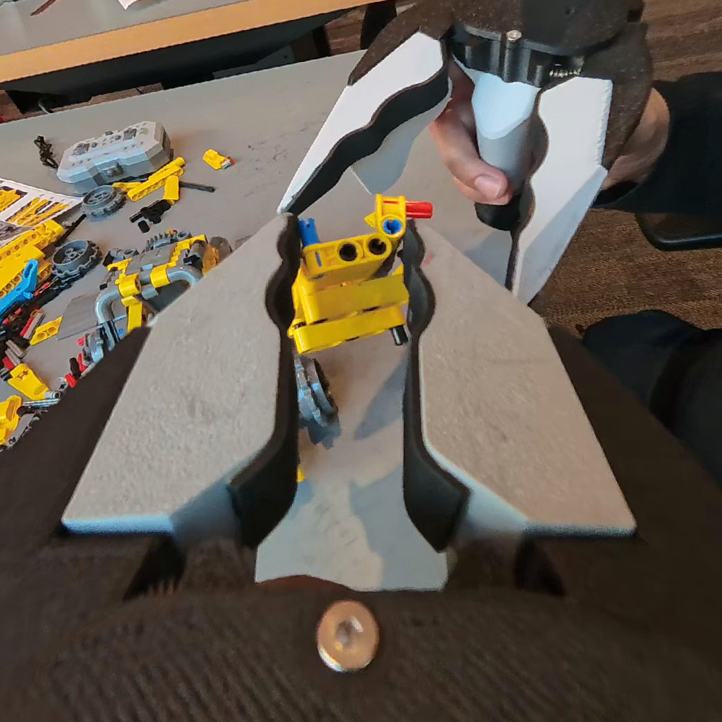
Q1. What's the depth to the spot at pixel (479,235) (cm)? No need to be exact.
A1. 35cm.

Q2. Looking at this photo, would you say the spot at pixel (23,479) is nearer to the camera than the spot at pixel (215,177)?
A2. Yes.

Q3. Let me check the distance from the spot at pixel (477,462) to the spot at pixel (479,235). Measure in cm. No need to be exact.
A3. 30cm.

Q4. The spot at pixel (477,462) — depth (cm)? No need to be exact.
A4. 7cm.

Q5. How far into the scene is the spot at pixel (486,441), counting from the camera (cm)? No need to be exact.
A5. 8cm.

